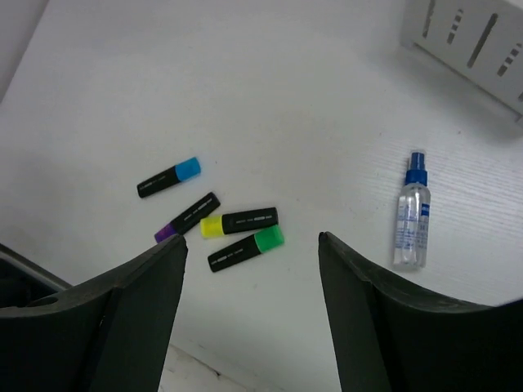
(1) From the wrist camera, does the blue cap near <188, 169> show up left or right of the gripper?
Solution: left
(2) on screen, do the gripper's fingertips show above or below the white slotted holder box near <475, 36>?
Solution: below
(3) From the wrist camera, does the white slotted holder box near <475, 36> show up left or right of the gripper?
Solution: right
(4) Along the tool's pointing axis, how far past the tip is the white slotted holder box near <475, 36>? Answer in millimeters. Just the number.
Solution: 240
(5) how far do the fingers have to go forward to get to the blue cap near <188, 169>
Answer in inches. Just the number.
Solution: 9.6
